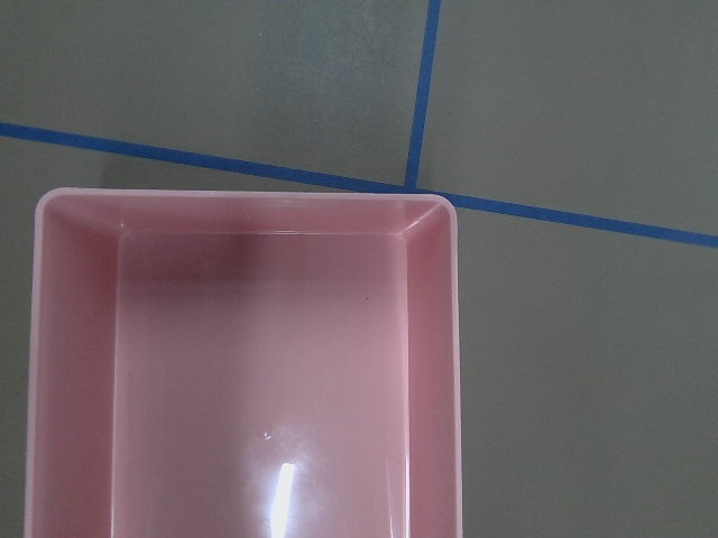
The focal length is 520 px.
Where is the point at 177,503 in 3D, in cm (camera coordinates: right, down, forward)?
(-13.5, 17.5, 38.4)

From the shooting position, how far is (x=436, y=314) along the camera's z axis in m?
0.344

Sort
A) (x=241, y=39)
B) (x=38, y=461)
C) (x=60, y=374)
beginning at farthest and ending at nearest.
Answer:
(x=241, y=39)
(x=60, y=374)
(x=38, y=461)

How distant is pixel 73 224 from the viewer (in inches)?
13.01

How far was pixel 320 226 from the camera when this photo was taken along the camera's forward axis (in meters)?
0.392

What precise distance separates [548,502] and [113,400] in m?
0.347

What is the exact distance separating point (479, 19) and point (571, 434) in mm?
354

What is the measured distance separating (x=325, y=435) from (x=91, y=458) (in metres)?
0.163

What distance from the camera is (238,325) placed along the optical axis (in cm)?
39.7

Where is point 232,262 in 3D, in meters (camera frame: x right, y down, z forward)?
(-0.098, -0.003, 0.400)

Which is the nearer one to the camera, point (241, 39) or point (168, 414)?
point (168, 414)

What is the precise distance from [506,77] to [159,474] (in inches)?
16.48

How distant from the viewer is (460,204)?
42.6 centimetres

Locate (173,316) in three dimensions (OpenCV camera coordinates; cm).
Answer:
(-14.2, 3.7, 39.3)

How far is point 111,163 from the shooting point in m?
0.399

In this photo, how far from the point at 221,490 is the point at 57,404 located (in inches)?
5.45

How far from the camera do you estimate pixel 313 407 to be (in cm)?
39.9

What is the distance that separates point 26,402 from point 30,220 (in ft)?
0.446

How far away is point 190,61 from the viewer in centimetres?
41.1

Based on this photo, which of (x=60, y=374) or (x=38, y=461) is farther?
(x=60, y=374)

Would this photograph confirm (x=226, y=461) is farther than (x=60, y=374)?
Yes

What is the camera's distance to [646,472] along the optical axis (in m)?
0.426

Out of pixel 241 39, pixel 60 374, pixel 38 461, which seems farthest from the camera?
pixel 241 39
